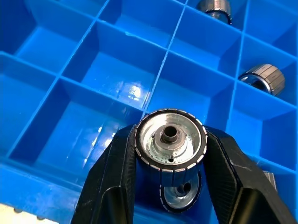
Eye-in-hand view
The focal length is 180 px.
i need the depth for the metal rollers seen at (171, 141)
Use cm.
approximately 8.0cm
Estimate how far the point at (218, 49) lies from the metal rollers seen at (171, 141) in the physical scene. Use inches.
approximately 5.3in
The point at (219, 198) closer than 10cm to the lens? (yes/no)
yes
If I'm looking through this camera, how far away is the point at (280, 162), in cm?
approximately 13.4cm
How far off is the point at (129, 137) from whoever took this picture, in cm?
approximately 8.4cm
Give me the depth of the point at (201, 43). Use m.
approximately 0.177m
